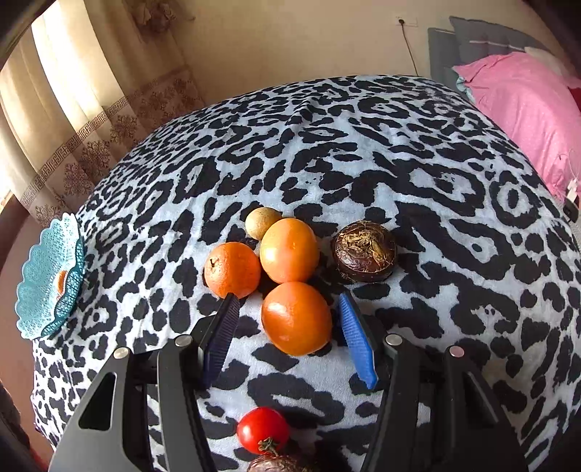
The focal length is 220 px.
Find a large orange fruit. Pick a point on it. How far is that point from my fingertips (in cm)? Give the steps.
Where the fingertips would meet: pixel (290, 301), depth ≈ 12.9 cm
Large orange fruit: pixel (289, 249), depth ≈ 12.8 cm
Forward = object depth − fingertip depth = 12.8 − 12.9 = -0.1 cm
Right of the fingertips ≈ 0.0 cm
Down from the fingertips ≈ -3.1 cm
Distance = √(forward² + right² + down²) = √((-0.1)² + 0.0² + (-3.1)²) = 3.1 cm
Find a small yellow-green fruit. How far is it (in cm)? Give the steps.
Pixel: (262, 222)
Opposite edges: (247, 234), (272, 208)
Span in pixels = √((272 − 247)² + (234 − 208)²) = 36 px
Physical span ≈ 2.7 cm
Depth = focal length × physical span / span in pixels = 220 × 2.7 / 36 = 16.5 cm
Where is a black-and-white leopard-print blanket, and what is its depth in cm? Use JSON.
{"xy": [363, 152], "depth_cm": 20.2}
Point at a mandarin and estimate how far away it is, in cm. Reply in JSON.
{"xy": [232, 269], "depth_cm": 13.3}
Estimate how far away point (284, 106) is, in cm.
31.6
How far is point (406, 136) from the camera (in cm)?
20.1
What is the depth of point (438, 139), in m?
0.190
